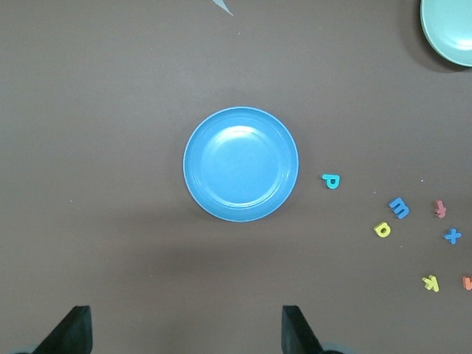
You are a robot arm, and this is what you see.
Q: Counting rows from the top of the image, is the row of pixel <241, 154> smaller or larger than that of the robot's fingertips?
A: Smaller
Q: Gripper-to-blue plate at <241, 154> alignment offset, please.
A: Right by 69 millimetres; up by 91 millimetres
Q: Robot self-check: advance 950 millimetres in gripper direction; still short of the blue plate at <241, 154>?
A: No
